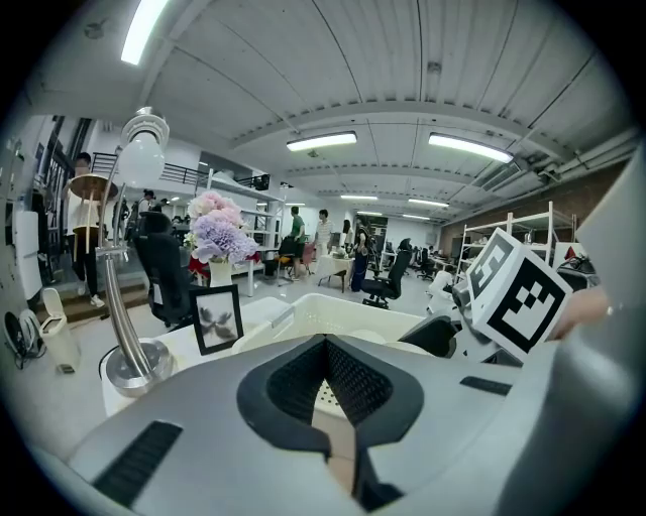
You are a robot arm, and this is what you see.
Operator: What's the camera depth reading for pixel 363,208 (cm)?
Robot: approx. 467.3 cm
Operator: between pixel 423,175 and pixel 422,345 which is further from camera
Robot: pixel 423,175
Operator: what depth is pixel 307,316 at
[cm]
Robot: approx. 34.1 cm
Operator: How far is it from pixel 422,345 over to pixel 230,346 (cm)?
Robot: approx. 39.5 cm
Operator: Is pixel 230,346 more distant from the camera than 14 cm? Write 1 for yes and 0 for no.
Robot: 1
Operator: I'd like to know which is nearer the camera: pixel 234,263 or pixel 301,204.
Robot: pixel 234,263
Operator: Checking: how far is pixel 363,208 from pixel 234,263 (cm)?
Robot: approx. 493.9 cm
